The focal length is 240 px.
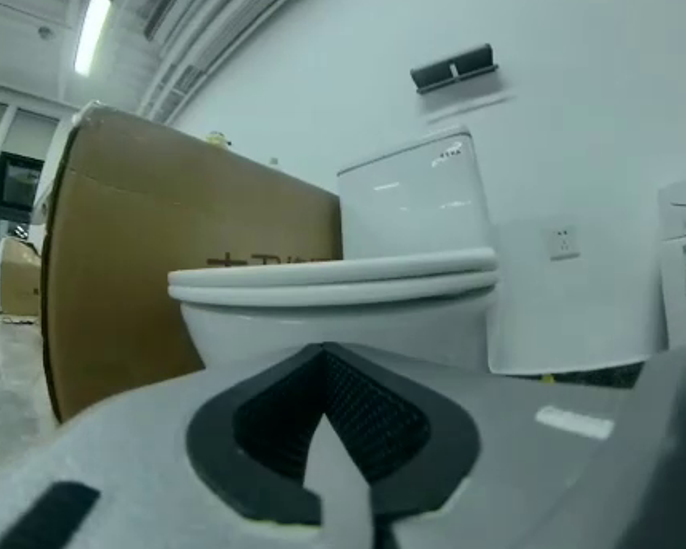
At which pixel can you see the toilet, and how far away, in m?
(340, 305), 0.127 m

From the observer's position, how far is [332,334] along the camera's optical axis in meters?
0.131

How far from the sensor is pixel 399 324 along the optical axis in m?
0.135

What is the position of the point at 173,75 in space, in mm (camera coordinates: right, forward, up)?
(-1845, 1659, 2097)

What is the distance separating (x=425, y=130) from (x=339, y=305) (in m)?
0.852

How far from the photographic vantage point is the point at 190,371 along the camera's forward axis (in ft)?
1.058

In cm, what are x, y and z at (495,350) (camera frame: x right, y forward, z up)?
(44.3, 66.1, -23.4)

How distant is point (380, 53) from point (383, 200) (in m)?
0.827

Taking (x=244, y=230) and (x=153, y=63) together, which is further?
(x=153, y=63)

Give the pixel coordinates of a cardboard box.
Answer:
(150, 257)

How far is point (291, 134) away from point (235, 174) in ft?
2.917

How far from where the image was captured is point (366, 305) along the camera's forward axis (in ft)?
0.423

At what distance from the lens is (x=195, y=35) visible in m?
1.313

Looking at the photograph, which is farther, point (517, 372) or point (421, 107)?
point (421, 107)

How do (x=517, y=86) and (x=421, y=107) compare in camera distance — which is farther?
(x=421, y=107)

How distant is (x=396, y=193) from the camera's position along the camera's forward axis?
1.795 ft

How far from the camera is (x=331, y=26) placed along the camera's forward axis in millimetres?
937

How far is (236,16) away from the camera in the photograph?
4.005 ft

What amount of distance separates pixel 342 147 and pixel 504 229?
694 mm
